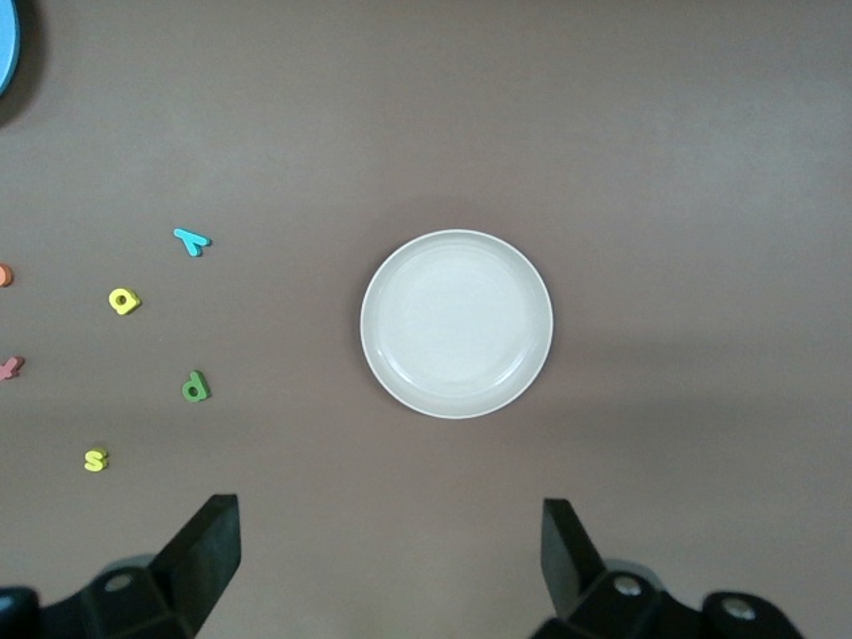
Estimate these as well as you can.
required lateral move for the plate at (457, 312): Right
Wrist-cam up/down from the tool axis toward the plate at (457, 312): Up
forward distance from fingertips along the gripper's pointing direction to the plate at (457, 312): 15 inches
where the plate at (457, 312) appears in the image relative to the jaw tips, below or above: Above
